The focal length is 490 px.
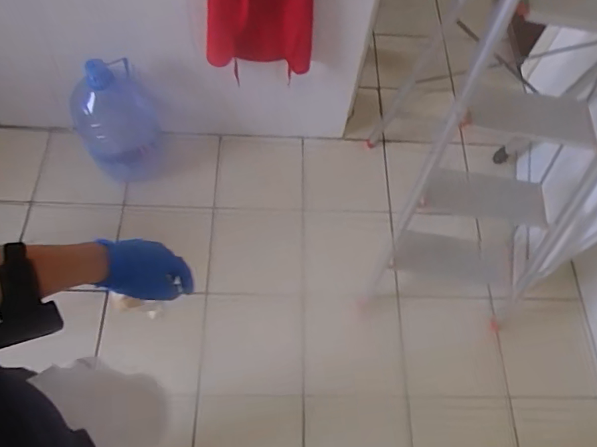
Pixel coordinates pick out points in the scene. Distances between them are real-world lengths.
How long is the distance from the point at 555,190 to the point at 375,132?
30.64 inches

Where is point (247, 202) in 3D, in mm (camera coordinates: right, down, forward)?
(-190, -79, 1847)

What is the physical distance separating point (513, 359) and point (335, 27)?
1218 mm

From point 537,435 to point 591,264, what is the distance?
543 millimetres

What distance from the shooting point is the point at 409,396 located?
1.50 m

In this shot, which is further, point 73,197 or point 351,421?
point 73,197

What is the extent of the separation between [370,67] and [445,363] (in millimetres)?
1277

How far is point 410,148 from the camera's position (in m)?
2.01

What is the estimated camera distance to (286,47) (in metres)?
1.51

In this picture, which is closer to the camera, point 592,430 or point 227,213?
point 592,430

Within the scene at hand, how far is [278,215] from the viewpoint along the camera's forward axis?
1.85 metres

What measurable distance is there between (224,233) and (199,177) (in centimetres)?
23.2

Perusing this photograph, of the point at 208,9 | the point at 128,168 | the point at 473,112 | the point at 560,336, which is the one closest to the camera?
the point at 473,112

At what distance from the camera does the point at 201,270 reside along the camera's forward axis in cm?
178.0

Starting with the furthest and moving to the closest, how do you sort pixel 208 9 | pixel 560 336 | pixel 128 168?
pixel 128 168 > pixel 560 336 > pixel 208 9

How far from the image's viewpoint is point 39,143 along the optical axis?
1.81 metres

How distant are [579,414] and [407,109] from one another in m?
1.15

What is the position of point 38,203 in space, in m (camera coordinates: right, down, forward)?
(-0.962, -0.073, 1.817)

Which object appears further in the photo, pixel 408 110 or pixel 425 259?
pixel 408 110

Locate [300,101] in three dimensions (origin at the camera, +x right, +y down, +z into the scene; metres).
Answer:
(0.009, -0.453, 1.820)

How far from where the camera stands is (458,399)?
58.71 inches

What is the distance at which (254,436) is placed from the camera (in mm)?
1459

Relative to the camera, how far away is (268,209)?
185.5 cm
